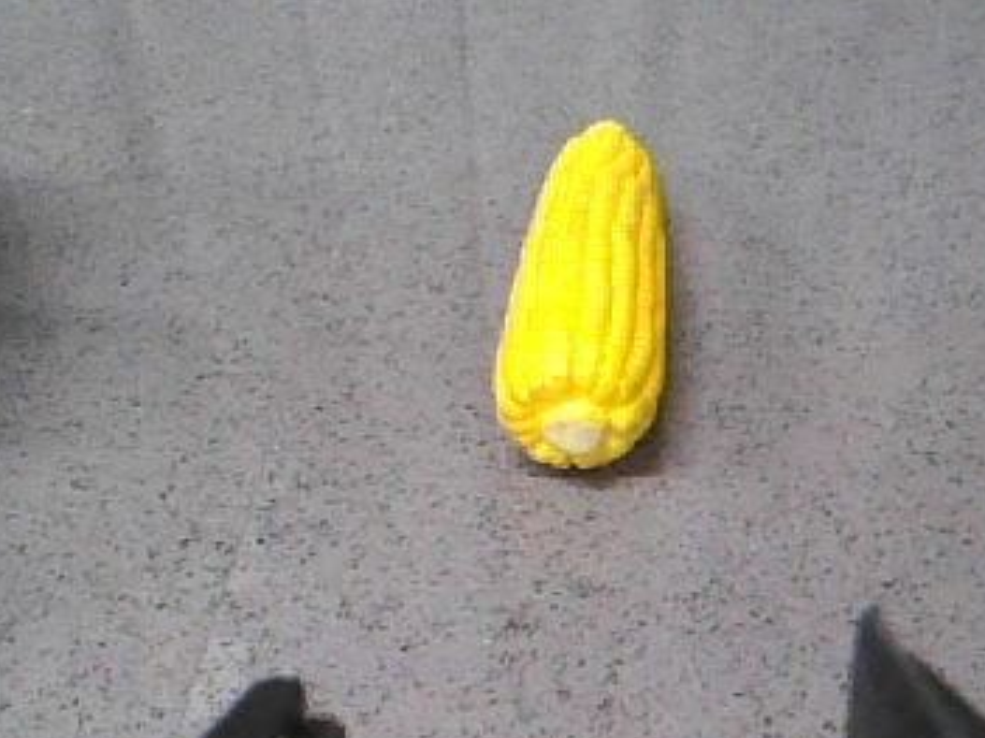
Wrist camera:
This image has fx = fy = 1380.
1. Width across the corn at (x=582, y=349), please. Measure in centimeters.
approx. 4.9 centimeters
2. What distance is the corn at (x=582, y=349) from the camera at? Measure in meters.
approx. 0.406 meters
